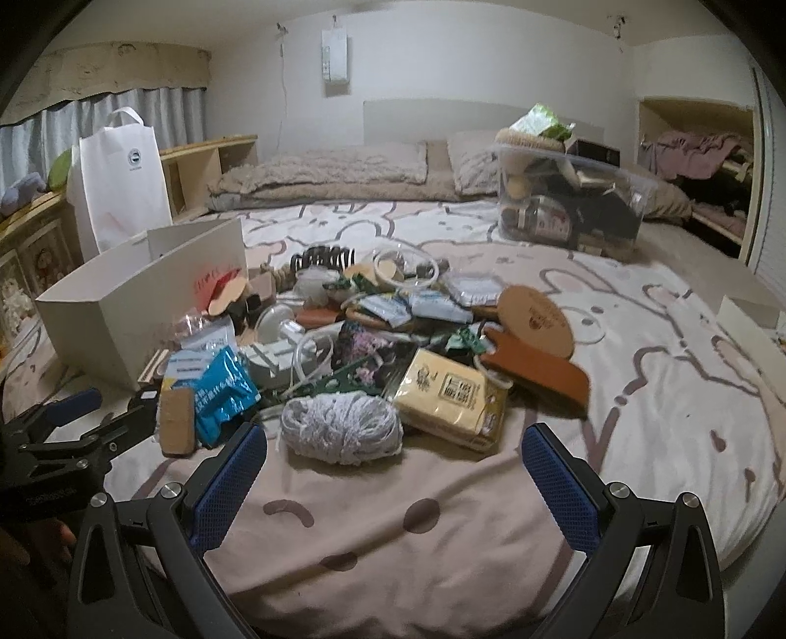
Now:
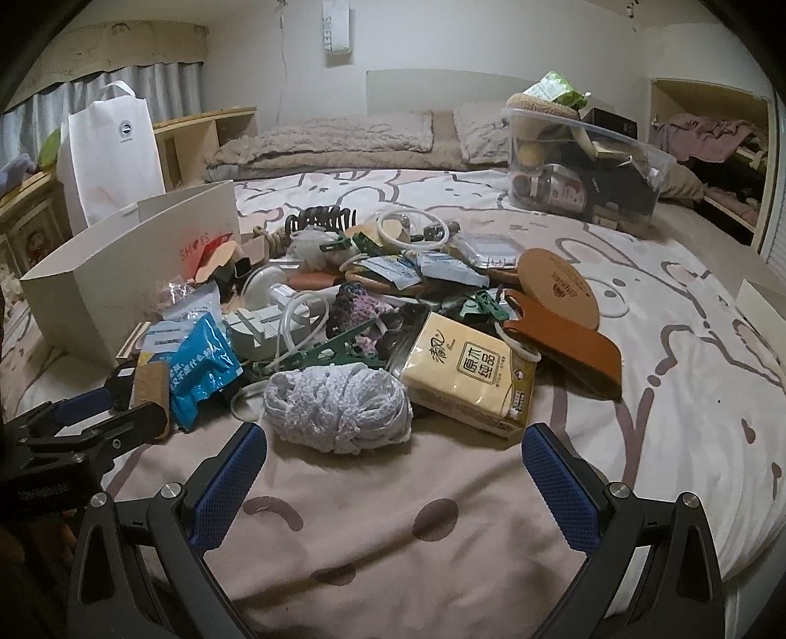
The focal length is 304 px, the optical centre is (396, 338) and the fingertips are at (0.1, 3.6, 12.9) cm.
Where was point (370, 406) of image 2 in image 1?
[368, 426]
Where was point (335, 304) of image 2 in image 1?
[338, 341]
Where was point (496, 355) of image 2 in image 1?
[473, 384]
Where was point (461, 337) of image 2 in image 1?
[443, 369]
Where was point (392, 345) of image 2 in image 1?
[386, 376]
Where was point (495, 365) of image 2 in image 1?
[471, 392]
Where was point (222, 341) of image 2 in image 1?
[241, 371]
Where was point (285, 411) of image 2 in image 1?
[299, 430]
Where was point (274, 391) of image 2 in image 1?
[290, 414]
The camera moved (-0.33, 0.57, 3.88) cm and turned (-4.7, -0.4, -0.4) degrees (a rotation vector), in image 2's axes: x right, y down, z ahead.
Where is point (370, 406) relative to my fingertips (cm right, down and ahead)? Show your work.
In image 1: (368, 426)
Lens distortion: small
Without the rotation = (368, 426) rotated by (4.7, 0.4, 0.4) degrees = (370, 399)
Shift in y = 399 - 406 = -7 px, too small to triangulate
Depth: about 14.0 cm
Right of the camera = (x - centre x) * depth / focal length = (370 - 396) * 14.0 / 304 = -1.2 cm
Down from the camera = (y - centre y) * depth / focal length = (406 - 338) * 14.0 / 304 = 3.1 cm
From the fingertips = (right, down, depth) - fingertips = (-1.2, 3.1, 14.0) - (0.1, 3.6, 12.9) = (-1.3, -0.5, 1.1) cm
Would the fingertips close on that exact spot? maybe
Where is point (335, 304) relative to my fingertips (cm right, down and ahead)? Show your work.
In image 1: (338, 341)
Lens distortion: small
Without the rotation = (338, 341) rotated by (4.7, 0.4, 0.4) degrees = (340, 316)
Shift in y = 316 - 304 = 12 px
Pixels from centre = 316 - 338 = -22 px
Depth = (focal length * move down - pixels from centre * move ahead) / shift = (304 * 0.57 - (-22) * 3.88) / 12 = (173.28 - (-85.36)) / 12 = 258.64 / 12 = 21.6 cm
Right of the camera = (x - centre x) * depth / focal length = (335 - 396) * 21.6 / 304 = -4.3 cm
Down from the camera = (y - centre y) * depth / focal length = (304 - 338) * 21.6 / 304 = -2.4 cm
From the fingertips = (right, down, depth) - fingertips = (-4.3, -2.4, 21.6) - (0.1, 3.6, 12.9) = (-4.4, -6.0, 8.7) cm
Would the fingertips close on that exact spot? no
